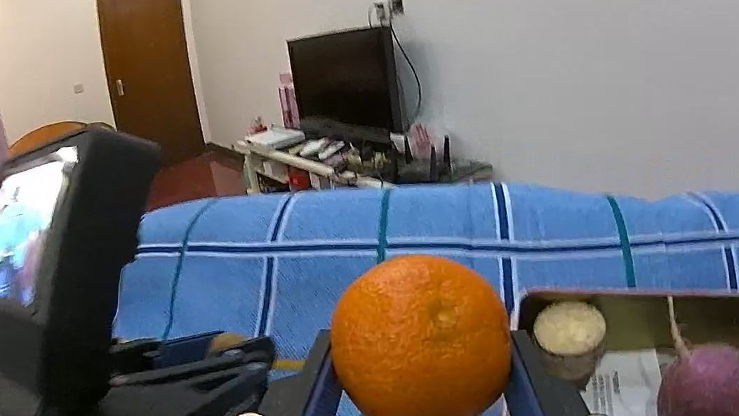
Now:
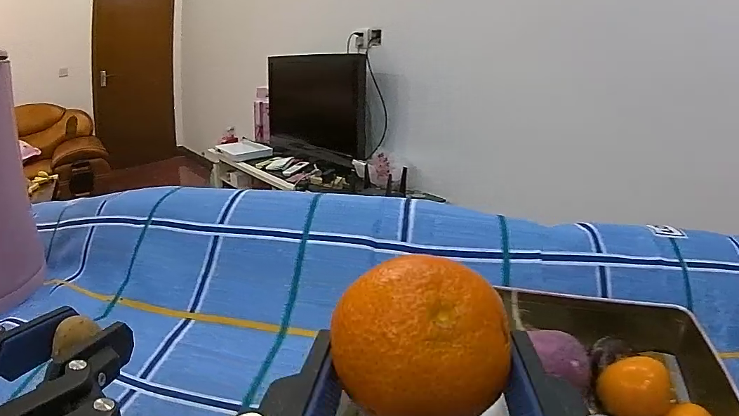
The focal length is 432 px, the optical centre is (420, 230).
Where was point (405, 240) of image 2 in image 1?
[507, 238]
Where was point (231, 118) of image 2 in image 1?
[257, 107]
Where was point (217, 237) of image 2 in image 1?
[271, 259]
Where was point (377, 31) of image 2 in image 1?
[397, 1]
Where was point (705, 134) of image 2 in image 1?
out of view
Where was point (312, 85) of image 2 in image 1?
[337, 63]
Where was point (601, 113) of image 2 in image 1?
[646, 61]
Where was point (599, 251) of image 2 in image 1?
[721, 228]
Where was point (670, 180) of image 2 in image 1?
[724, 126]
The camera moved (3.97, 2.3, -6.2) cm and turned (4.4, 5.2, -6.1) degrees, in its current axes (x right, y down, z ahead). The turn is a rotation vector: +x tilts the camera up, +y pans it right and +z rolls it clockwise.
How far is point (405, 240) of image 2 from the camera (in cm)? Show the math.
Same point in image 1: (507, 238)
Lens distortion: small
With the camera's turn undone = (507, 238) rotated by (-4.4, -5.2, 6.1) degrees = (464, 278)
Disparity in x = 464 - 405 = 59 px
Pixels from centre = 464 - 420 = 44 px
Depth = (focal length * move right - pixels from centre * move ahead) / disparity = (432 * 3.97 - 44 * (-6.2)) / 59 = (1715.04 - (-272.8)) / 59 = 1987.84 / 59 = 33.7 cm
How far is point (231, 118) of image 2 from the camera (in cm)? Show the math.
Same point in image 1: (257, 107)
Lens distortion: too large to triangulate
Depth by eye ~ 294.3 cm
